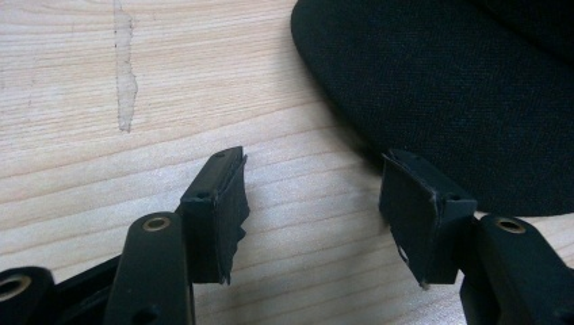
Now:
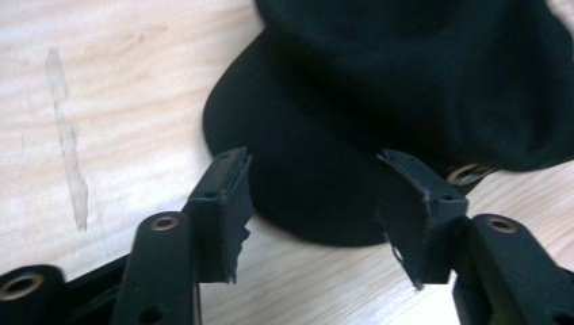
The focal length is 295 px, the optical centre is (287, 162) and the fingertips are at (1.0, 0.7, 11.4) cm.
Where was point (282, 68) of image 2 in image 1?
out of view
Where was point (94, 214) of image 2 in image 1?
[141, 115]
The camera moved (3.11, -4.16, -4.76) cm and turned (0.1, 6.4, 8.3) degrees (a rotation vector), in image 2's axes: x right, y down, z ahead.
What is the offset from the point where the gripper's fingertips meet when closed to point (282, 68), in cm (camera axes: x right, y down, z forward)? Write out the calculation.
Match in image 1: out of view, so can't triangulate
Depth ~ 21.2 cm
Right of the camera = (x - centre x) * depth / focal length = (282 - 287) * 21.2 / 295 = -0.4 cm
Down from the camera = (y - centre y) * depth / focal length = (68 - 162) * 21.2 / 295 = -6.8 cm
Offset = (right, down, depth) - fingertips = (-0.4, -6.8, 21.2) - (1.0, 0.7, 11.4) = (-1.4, -7.5, 9.8) cm
Between the fingers? no
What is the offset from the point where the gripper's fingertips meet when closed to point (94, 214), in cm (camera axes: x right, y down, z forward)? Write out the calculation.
Match in image 1: (141, 115)
Lens distortion: small
Without the rotation = (141, 115) rotated by (-0.1, -6.4, -8.3) degrees = (92, 138)
Disparity in y = 138 - 214 = -76 px
Pixels from centre = 138 - 162 = -24 px
Depth = (focal length * move down - pixels from centre * move ahead) / disparity = (295 * (-4.16) - (-24) * (-4.76)) / (-76) = (-1227.2 - 114.24) / (-76) = -1341.44 / (-76) = 17.7 cm
Right of the camera = (x - centre x) * depth / focal length = (94 - 287) * 17.7 / 295 = -11.6 cm
Down from the camera = (y - centre y) * depth / focal length = (214 - 162) * 17.7 / 295 = 3.1 cm
Offset = (right, down, depth) - fingertips = (-11.6, 3.1, 17.7) - (1.0, 0.7, 11.4) = (-12.6, 2.4, 6.3) cm
Between the fingers? no
